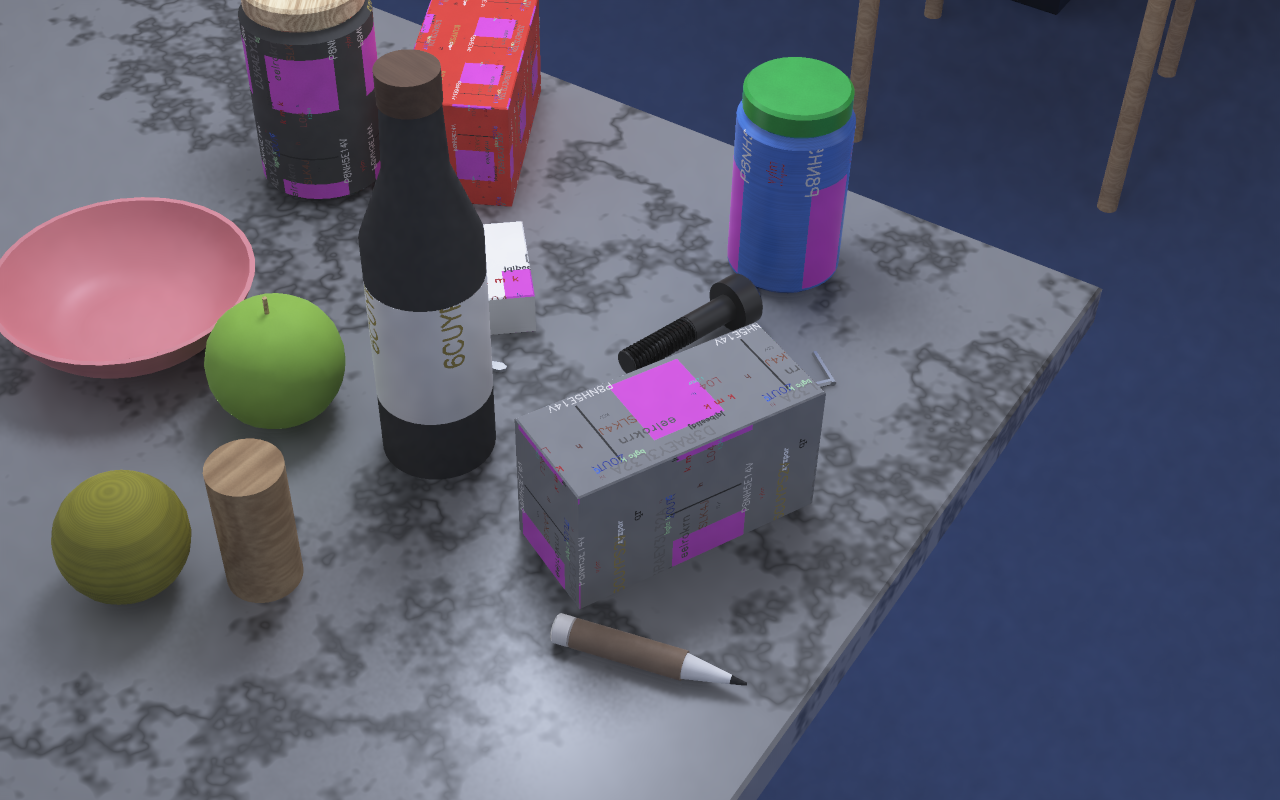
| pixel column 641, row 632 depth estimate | 32.7 inches. |
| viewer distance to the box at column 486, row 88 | 40.6 inches. |
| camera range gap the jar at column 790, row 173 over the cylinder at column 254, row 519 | 5.8 inches. |
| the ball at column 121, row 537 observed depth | 31.3 inches. |
